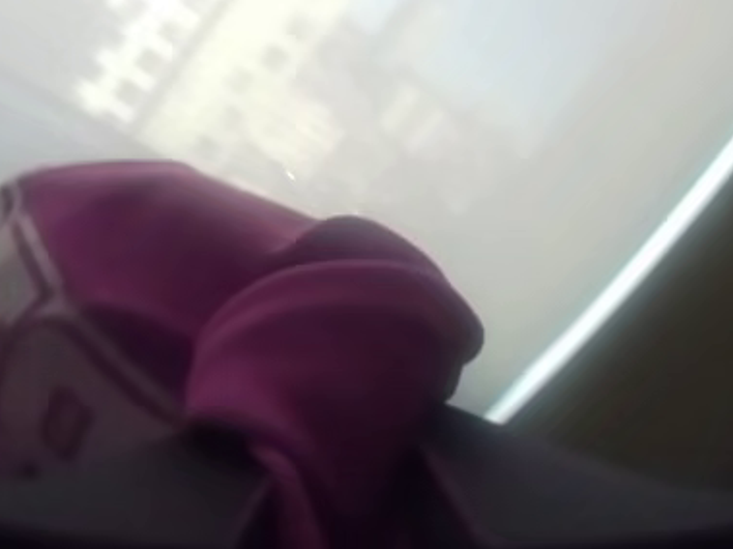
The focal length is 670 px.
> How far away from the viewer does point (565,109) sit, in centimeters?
54.7cm
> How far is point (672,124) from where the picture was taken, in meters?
0.602m
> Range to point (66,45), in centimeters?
38.0cm
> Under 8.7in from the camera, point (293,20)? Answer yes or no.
No
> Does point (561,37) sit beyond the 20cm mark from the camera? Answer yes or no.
Yes
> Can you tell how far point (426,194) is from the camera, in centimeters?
54.7cm
